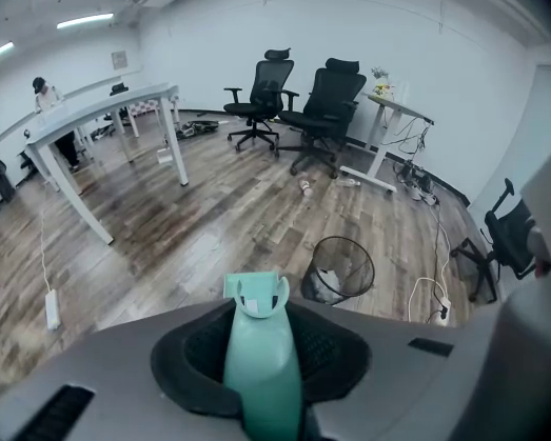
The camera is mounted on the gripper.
What's the distance to the spot at (359, 192) from the camera position, in centimeters?
Approx. 135 centimetres
Is the spot at (346, 196) less than 60 centimetres from the camera? Return a boolean.
False
please estimate depth for the spot at (272, 267)
(Unit: centimeters)
Approx. 79 centimetres
How far does the spot at (244, 96) lie from the point of view of this shot, in centimeters?
Approx. 257 centimetres
Estimate the distance between the camera and the spot at (145, 89). (Unit: centimeters)
Approx. 56 centimetres
The spot at (345, 124) further away than the spot at (252, 115)? Return a boolean.
False
